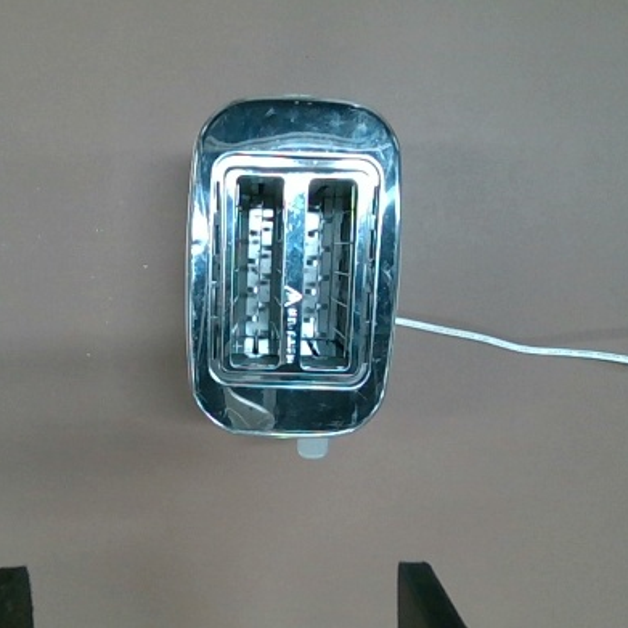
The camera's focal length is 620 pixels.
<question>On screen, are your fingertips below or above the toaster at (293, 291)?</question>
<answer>below</answer>
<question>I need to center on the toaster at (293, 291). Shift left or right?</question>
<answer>right</answer>
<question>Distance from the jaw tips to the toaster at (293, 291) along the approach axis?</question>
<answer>around 0.304 m</answer>
